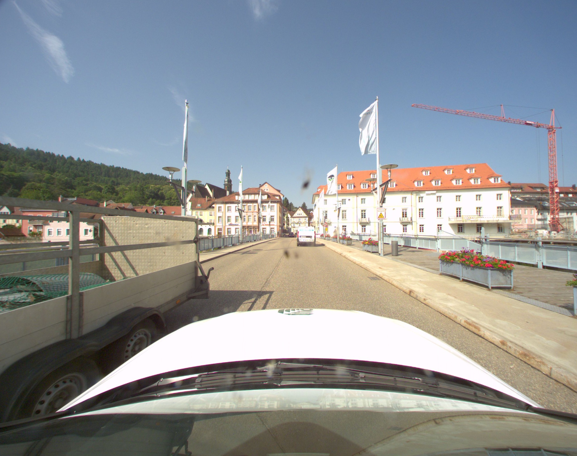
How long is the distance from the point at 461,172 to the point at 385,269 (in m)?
58.7

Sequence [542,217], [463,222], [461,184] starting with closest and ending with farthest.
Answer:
[463,222] < [461,184] < [542,217]

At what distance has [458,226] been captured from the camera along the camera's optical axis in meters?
46.8

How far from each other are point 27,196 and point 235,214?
6431 cm

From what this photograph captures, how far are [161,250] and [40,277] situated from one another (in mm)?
1580

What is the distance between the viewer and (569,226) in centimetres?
5554

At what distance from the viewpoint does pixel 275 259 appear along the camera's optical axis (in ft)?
34.5

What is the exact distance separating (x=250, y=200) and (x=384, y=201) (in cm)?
3695

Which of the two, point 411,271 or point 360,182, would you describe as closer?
point 411,271

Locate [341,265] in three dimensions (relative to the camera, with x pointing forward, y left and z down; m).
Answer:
(8.84, -2.02, 1.56)

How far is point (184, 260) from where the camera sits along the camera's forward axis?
13.0ft

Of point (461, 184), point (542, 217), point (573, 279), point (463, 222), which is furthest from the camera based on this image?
point (542, 217)

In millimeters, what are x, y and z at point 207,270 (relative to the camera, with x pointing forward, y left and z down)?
(3846, 1514, 774)

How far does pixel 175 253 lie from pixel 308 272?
4.45 metres

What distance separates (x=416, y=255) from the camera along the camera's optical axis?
11.2 m

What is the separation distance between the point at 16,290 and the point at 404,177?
199ft

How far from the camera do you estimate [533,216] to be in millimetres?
66863

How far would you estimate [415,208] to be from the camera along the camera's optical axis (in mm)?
48346

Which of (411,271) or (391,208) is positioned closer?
(411,271)

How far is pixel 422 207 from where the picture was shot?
48464 millimetres

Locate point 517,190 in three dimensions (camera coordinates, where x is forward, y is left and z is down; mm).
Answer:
(79451, -82810, -13132)

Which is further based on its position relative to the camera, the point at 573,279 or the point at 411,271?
the point at 411,271

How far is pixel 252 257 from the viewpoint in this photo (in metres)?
11.4
